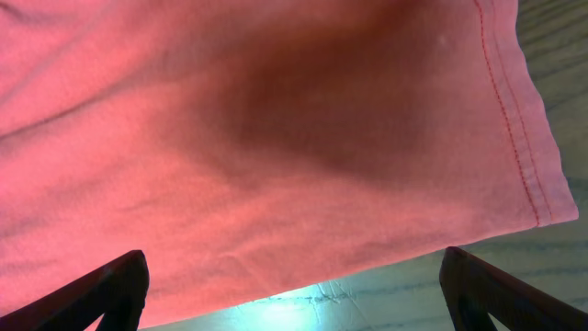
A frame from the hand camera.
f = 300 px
Q: Distance of the spot at (x=440, y=140) from the lens?
A: About 150 mm.
Q: Distance of the spot at (x=481, y=241) from the lens?
A: About 155 mm.
Q: Distance of the spot at (x=429, y=165) from the lens?
A: About 151 mm.
Q: Distance of the spot at (x=320, y=114) from the lens?
A: About 155 mm.
